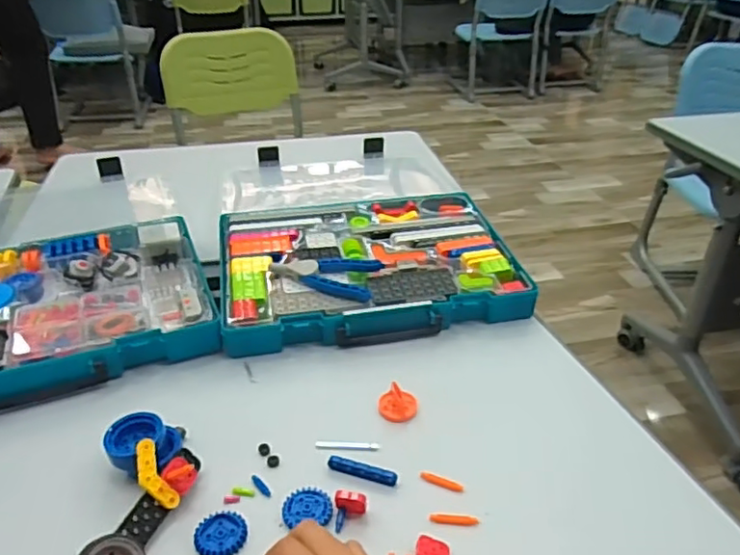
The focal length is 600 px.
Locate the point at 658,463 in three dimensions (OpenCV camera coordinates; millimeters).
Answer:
(247, 160, 513)

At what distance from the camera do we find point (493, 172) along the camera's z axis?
267.1 centimetres

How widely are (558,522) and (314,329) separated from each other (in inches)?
12.09

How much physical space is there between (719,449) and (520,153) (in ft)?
5.809

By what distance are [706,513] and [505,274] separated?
0.327 metres

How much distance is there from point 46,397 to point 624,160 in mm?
2507

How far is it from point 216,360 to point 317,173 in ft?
1.623

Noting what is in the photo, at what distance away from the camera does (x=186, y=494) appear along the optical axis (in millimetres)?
498

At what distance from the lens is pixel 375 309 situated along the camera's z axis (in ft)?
2.173

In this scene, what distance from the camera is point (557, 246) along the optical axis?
2.105m

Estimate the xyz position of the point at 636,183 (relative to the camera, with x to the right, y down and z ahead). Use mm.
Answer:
(1034, -364, 2324)

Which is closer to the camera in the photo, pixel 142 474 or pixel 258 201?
pixel 142 474

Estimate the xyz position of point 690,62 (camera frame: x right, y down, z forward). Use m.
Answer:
(0.904, -0.608, 1.691)

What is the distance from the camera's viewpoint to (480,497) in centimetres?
49.9

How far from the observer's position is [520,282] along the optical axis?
69.9 cm

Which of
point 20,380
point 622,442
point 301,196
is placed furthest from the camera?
point 301,196

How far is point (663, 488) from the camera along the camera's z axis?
1.614ft

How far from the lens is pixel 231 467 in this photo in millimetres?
524

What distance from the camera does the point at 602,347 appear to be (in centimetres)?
163.6

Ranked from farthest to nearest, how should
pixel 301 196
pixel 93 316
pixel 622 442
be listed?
pixel 301 196 > pixel 93 316 > pixel 622 442

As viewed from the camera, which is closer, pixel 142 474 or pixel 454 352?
pixel 142 474

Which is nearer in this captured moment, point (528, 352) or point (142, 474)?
point (142, 474)
